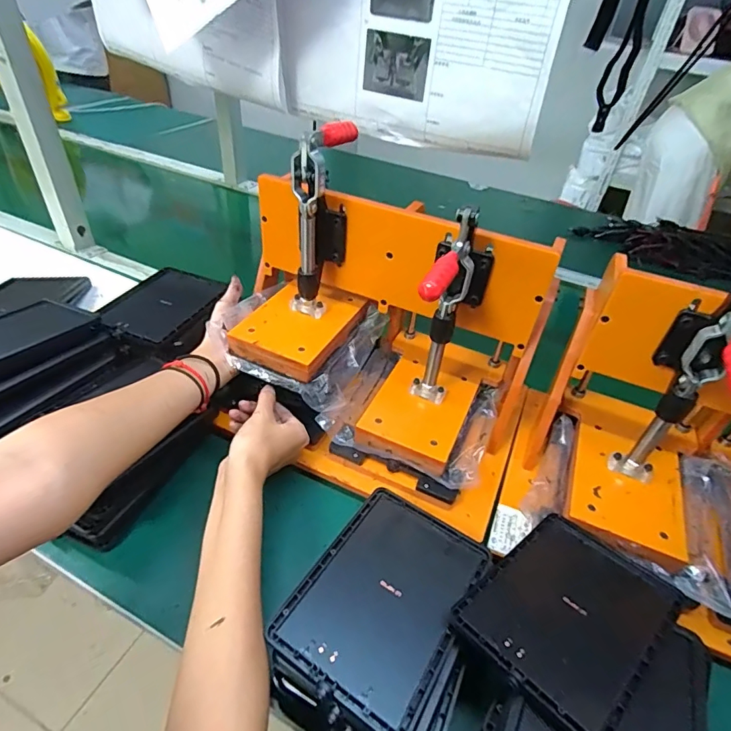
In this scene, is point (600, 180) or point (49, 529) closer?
point (49, 529)

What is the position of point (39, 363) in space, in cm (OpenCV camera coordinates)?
(-36.2, -0.2, 51.7)

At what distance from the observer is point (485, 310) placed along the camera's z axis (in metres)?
0.486

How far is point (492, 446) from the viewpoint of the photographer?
54.9cm

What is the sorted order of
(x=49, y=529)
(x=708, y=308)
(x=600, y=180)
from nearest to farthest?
(x=49, y=529) → (x=708, y=308) → (x=600, y=180)

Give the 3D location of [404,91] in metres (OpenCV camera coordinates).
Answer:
(0.041, -0.284, 0.483)

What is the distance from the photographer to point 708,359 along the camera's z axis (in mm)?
398

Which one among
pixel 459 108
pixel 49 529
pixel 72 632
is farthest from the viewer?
pixel 72 632

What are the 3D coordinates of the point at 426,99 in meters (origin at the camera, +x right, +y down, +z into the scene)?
(0.062, -0.270, 0.473)

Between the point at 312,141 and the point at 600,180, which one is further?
the point at 600,180

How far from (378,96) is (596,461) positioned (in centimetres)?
45.2

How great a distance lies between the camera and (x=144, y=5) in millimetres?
546

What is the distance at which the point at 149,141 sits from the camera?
5.146 ft

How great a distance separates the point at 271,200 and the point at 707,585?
1.896 ft

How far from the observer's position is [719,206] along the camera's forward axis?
2068 millimetres

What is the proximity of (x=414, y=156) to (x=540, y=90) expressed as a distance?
2.206m

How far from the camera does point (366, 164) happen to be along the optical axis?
145.3 cm

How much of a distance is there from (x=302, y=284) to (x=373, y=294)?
0.083m

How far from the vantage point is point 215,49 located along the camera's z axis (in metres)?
0.540

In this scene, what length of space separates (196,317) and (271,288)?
0.377ft

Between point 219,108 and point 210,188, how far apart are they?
44.68 inches

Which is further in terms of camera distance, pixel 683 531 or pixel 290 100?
pixel 290 100

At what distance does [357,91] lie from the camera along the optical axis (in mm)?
505
